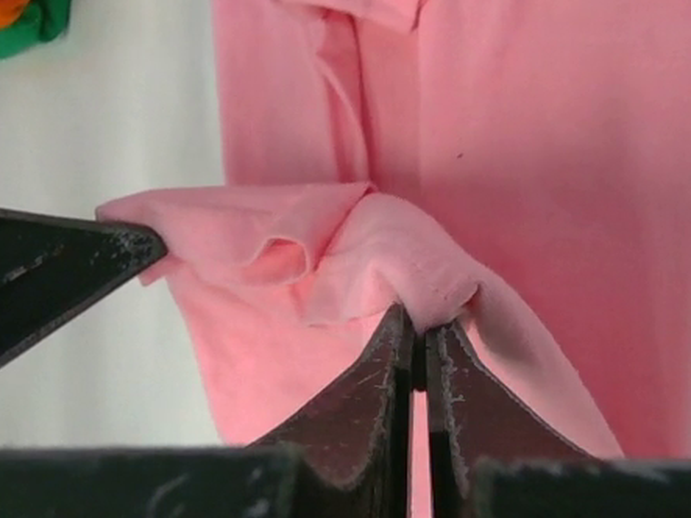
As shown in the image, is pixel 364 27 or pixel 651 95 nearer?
pixel 651 95

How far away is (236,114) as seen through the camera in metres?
0.324

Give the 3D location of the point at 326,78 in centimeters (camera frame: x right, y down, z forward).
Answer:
(-0.7, -7.1, 26.8)

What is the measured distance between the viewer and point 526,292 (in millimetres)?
219

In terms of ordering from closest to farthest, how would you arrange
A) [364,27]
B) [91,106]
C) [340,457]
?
[340,457], [364,27], [91,106]

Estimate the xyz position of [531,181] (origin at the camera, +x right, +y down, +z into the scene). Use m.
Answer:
(0.061, -0.025, 0.215)

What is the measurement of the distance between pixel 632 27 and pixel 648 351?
96mm

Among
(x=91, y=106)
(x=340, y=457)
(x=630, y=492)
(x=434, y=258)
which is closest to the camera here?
(x=630, y=492)

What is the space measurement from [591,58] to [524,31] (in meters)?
0.026

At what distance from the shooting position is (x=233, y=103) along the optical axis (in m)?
0.324

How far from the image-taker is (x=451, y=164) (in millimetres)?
238

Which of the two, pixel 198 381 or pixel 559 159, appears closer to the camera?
pixel 559 159

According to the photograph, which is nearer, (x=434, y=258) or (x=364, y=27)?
(x=434, y=258)

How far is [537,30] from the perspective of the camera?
0.208 metres

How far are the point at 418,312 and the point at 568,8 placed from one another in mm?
122

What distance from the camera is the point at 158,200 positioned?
0.890 feet

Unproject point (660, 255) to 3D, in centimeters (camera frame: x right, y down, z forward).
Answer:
(9.2, -0.1, 18.6)

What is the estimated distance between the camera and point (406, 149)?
253 millimetres

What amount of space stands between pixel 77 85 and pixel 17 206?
146 millimetres

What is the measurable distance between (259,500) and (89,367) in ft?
1.601

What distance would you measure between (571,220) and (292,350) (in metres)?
0.124

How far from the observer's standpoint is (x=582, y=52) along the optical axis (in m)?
0.197

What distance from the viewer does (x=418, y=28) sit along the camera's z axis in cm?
24.0
